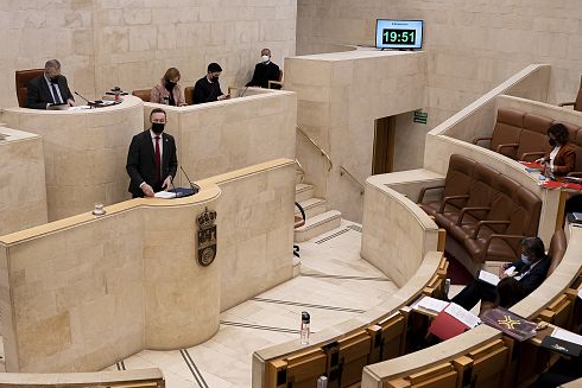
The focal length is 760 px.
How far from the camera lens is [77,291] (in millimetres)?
6969

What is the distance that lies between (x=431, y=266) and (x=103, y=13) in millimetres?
6628

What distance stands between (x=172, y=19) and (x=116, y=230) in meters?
6.09

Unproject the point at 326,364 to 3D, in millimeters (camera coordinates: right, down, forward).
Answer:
(242, 1191, 5274)

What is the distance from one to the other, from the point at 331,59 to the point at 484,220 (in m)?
4.35

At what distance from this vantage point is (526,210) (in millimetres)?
8631

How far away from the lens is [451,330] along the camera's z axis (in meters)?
5.36

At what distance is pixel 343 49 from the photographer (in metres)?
16.6

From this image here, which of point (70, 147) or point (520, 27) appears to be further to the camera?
point (520, 27)

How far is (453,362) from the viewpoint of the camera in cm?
454

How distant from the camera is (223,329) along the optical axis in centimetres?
831

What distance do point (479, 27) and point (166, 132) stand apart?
24.6 ft

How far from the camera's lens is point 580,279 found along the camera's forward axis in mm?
6195

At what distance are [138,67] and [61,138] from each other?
3.93 metres

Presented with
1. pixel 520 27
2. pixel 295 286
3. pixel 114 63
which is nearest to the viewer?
pixel 295 286

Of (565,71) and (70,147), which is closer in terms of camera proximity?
(70,147)

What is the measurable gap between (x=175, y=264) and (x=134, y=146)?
147cm

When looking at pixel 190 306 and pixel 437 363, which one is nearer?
pixel 437 363

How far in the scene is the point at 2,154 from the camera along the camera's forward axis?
293 inches

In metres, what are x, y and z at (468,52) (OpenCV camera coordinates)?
(3.35, -2.67, 14.69)

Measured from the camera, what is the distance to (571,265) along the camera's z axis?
6358 millimetres

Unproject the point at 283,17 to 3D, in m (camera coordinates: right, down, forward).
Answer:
(-0.16, -3.38, 14.60)

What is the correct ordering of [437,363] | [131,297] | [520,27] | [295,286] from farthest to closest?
[520,27] > [295,286] > [131,297] > [437,363]
